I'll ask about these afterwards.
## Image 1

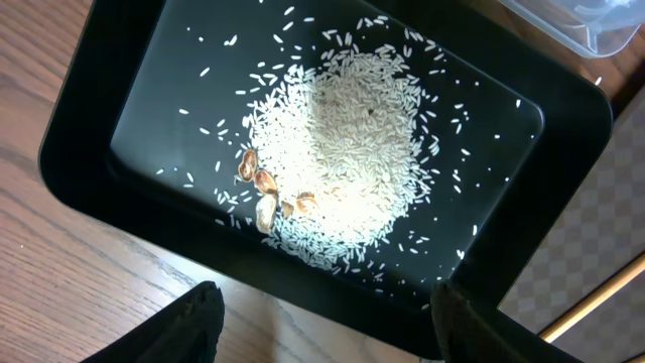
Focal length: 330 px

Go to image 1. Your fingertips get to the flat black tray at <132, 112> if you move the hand 4.7 in left, 0.9 in up and 5.0 in forward.
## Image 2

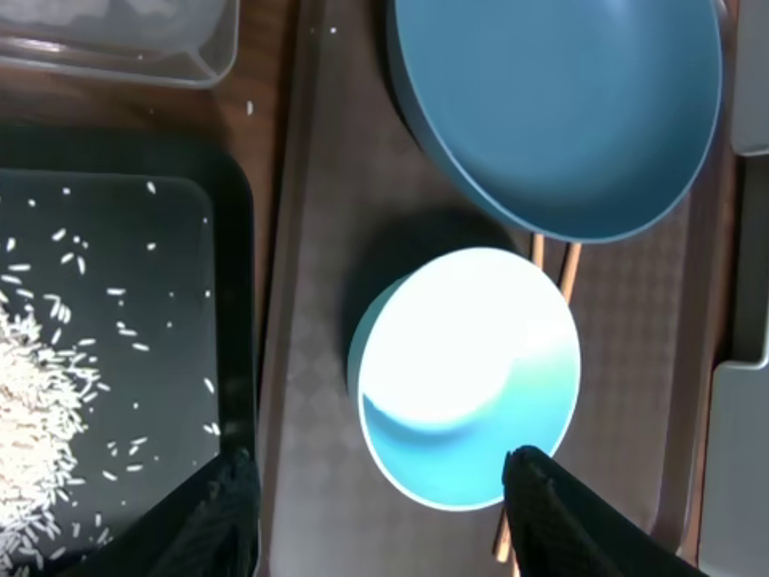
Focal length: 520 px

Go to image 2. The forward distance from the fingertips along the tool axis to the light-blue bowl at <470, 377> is 6.5 in.
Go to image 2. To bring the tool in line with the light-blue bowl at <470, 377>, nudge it right.
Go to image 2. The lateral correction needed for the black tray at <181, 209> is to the left.
